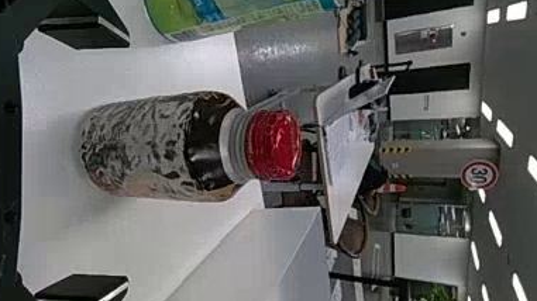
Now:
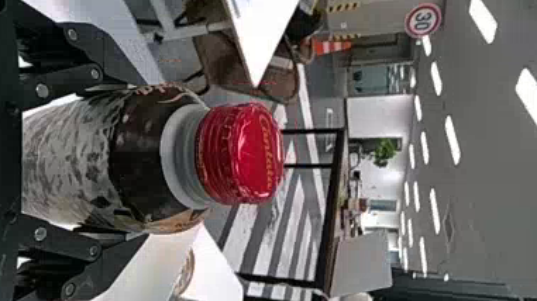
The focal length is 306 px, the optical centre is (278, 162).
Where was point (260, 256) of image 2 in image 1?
out of view
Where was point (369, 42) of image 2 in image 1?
[418, 181]
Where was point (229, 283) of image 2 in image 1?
out of view
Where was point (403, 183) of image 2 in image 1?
out of view
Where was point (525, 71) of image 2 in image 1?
out of view
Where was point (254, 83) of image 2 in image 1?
[334, 241]
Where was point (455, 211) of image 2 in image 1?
out of view
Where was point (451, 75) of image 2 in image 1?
[513, 228]
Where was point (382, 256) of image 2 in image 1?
out of view
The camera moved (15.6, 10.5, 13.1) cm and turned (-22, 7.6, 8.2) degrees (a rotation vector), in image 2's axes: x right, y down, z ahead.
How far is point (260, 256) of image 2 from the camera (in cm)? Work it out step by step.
Same point in image 1: out of view, so can't triangulate
Depth by eye ~ 329.9 cm
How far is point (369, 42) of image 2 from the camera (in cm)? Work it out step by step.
Same point in image 1: (418, 181)
Lens distortion: small
Without the rotation = (418, 181) rotated by (22, -7.6, -8.2) degrees = (371, 44)
Disparity in x = 371 - 369 = 2 px, too small to triangulate
Depth by eye ~ 1297.3 cm
